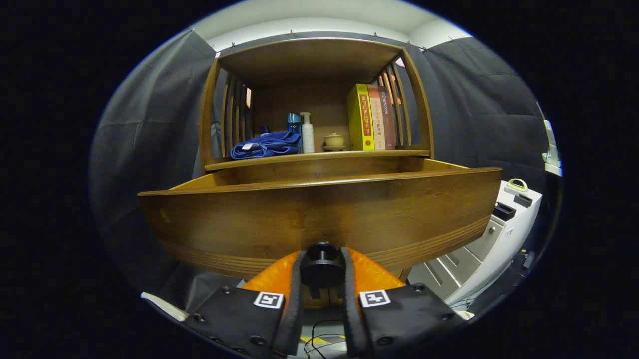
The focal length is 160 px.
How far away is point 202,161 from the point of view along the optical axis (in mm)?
318

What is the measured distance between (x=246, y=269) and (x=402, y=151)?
38.3cm

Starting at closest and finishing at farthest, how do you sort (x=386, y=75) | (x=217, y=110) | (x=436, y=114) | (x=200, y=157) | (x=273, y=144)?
(x=200, y=157)
(x=273, y=144)
(x=386, y=75)
(x=217, y=110)
(x=436, y=114)

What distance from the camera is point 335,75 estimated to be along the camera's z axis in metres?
0.53

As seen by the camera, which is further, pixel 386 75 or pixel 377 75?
pixel 377 75

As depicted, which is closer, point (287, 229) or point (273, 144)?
point (287, 229)

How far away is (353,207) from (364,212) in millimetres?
13

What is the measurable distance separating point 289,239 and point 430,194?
0.15 metres

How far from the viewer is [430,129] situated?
0.32 m

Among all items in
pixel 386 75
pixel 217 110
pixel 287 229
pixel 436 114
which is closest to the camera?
pixel 287 229

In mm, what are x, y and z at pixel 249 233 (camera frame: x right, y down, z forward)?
(-75, 55, 146)

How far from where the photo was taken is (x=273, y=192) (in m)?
0.14

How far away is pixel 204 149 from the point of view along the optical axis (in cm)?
31.8

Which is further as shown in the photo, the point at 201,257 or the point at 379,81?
the point at 379,81

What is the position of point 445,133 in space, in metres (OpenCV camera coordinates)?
(0.980, -0.489, 0.981)

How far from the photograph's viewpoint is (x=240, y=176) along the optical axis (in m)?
0.43

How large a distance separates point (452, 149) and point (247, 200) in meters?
1.46

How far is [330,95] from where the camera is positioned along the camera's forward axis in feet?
2.03

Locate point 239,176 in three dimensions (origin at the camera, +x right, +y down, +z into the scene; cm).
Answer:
(-24.4, -3.3, 42.8)

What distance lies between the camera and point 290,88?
60.0 cm

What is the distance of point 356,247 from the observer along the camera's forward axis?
0.15m

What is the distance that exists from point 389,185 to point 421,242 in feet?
0.32

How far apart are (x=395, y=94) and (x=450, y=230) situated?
1.673 feet
